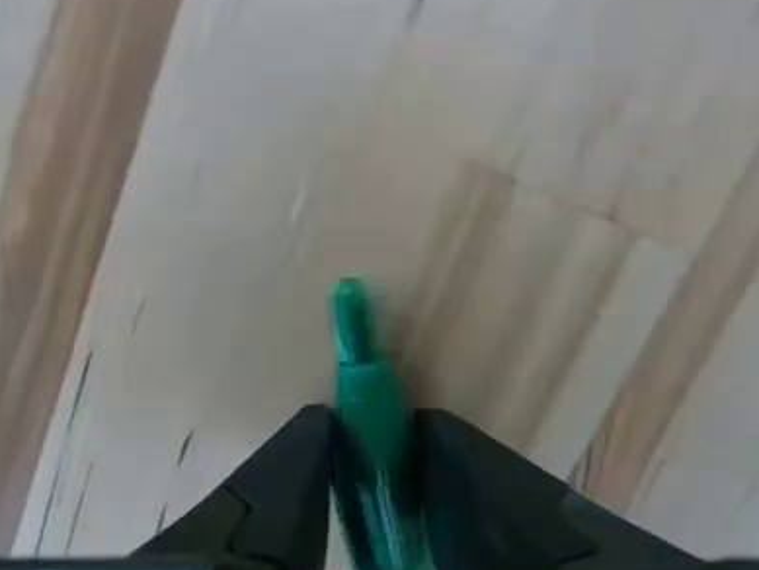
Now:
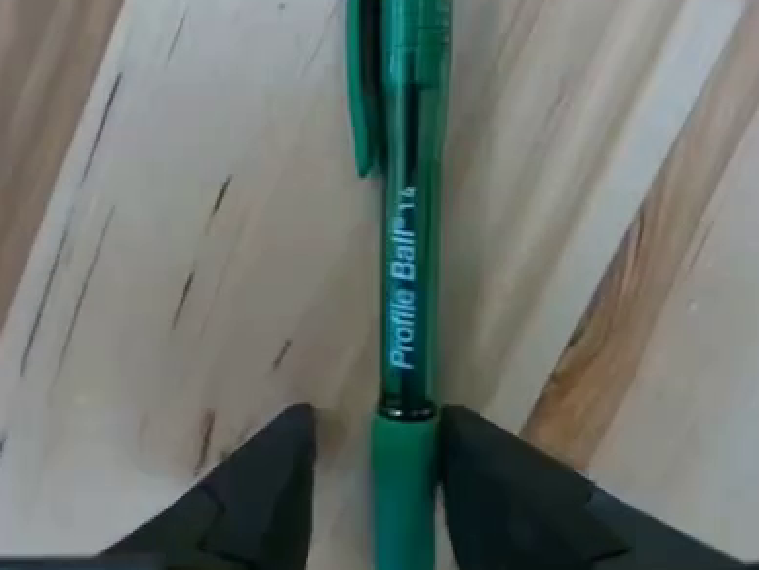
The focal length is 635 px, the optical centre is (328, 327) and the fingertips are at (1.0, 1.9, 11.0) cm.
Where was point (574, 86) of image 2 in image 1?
[512, 347]
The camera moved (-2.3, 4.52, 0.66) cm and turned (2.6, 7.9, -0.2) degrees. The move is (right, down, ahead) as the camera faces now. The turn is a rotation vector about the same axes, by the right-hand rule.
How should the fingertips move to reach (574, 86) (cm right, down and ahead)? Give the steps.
Same point in image 1: (512, 347)
Lens distortion: small
With the camera's turn undone = (512, 347) rotated by (-2.6, -7.9, 0.2) degrees = (420, 375)
Disparity in y = 375 − 86 = 289 px
Pixels from centre = 375 − 327 = 48 px
Depth = (focal length × move down − pixels from centre × move ahead) ÷ disparity = (635 × 4.52 − 48 × 0.66) ÷ 289 = (2870.2 − 31.68) ÷ 289 = 2838.52 ÷ 289 = 9.8 cm
Right of the camera = (x − centre x) × depth ÷ focal length = (574 − 328) × 9.8 ÷ 635 = 3.8 cm
Down from the camera = (y − centre y) × depth ÷ focal length = (86 − 327) × 9.8 ÷ 635 = -3.7 cm
Offset = (right, down, depth) − fingertips = (3.8, -3.7, 9.8) − (1.0, 1.9, 11.0) = (2.8, -5.6, -1.2) cm
Between the fingers? no
